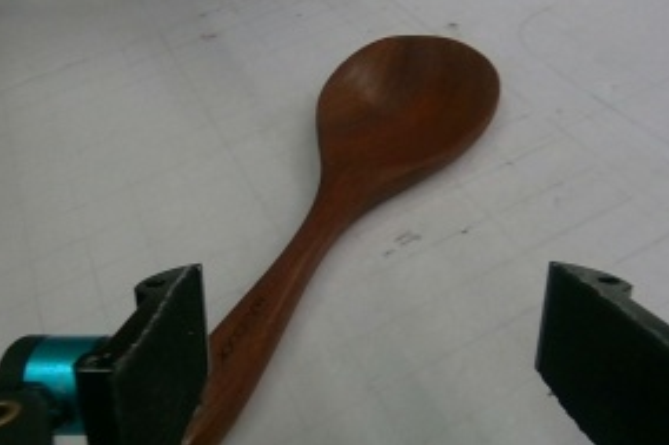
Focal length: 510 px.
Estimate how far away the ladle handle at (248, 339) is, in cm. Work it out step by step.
Actual span ≈ 1.9 cm
Endpoints: (220, 323), (271, 352)
Apparent span = √((271 − 220)² + (352 − 323)²) = 59 px
Depth = focal length × actual span ÷ apparent span = 510 × 1.9 ÷ 59 = 16.4 cm
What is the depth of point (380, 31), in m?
0.275
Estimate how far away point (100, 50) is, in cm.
30.2
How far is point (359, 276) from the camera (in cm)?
18.4
